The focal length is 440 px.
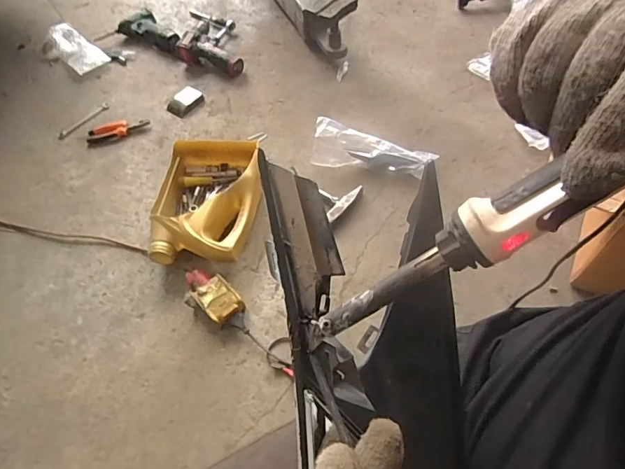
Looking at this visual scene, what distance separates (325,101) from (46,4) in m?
1.11

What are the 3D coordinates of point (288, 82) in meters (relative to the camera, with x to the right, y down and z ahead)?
(-0.067, -0.434, 1.262)

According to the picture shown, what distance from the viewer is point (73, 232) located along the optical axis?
1.02 meters

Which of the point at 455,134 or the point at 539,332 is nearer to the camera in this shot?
the point at 539,332

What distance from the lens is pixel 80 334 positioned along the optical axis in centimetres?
87.8

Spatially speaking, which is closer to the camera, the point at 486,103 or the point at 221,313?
the point at 221,313

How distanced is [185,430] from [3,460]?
0.30 m

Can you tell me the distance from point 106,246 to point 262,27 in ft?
2.88

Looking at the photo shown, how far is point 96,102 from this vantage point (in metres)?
1.27

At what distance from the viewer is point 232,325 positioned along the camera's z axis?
851mm

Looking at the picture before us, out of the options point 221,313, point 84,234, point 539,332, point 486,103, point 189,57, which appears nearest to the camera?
point 539,332

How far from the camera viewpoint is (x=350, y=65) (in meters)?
1.30

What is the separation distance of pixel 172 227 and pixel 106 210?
0.803 feet

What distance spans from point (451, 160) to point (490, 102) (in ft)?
0.85

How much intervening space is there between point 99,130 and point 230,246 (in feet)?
1.85

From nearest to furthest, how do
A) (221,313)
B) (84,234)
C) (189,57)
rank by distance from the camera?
(221,313), (84,234), (189,57)

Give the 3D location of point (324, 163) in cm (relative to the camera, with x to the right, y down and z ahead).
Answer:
(3.1, -17.3, 106.7)

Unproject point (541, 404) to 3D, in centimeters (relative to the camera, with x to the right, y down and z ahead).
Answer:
(17.0, 12.6, 31.4)

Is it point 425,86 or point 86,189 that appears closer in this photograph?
point 86,189

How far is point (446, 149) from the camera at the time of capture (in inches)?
41.96

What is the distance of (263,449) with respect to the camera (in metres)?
0.35

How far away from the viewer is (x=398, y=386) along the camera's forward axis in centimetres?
34.3

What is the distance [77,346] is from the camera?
2.838 feet
